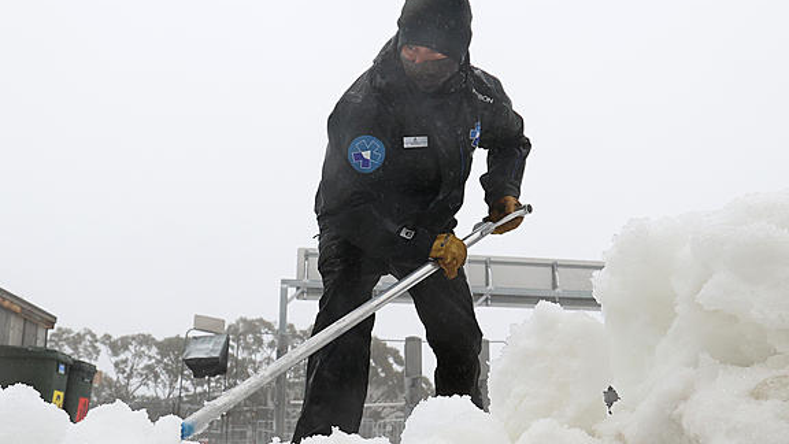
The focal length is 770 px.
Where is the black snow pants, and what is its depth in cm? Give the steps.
Location: (354, 346)
Edges: (293, 430), (469, 285)
Size in the image = √((469 − 293)² + (430 − 285)²) = 228 px
Actual size ≈ 83.4 cm
Depth = focal length × actual size / size in the image = 770 × 83.4 / 228 = 281.7 cm
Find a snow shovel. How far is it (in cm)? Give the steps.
Location: (326, 336)
Edges: (181, 432), (526, 204)
Size in the image = √((526 − 181)² + (432 − 204)²) = 414 px
Actual size ≈ 127.3 cm
Depth = focal length × actual size / size in the image = 770 × 127.3 / 414 = 236.8 cm
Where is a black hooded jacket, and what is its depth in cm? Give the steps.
Location: (412, 156)
Edges: (319, 222), (506, 93)
Size in the image = √((506 − 319)² + (222 − 93)²) = 227 px
Actual size ≈ 83.8 cm
Depth = focal length × actual size / size in the image = 770 × 83.8 / 227 = 284.3 cm
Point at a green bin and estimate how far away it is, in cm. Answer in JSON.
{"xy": [26, 369], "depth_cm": 450.1}
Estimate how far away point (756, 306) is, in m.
1.362
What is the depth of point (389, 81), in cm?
280.1
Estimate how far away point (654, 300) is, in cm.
165.0
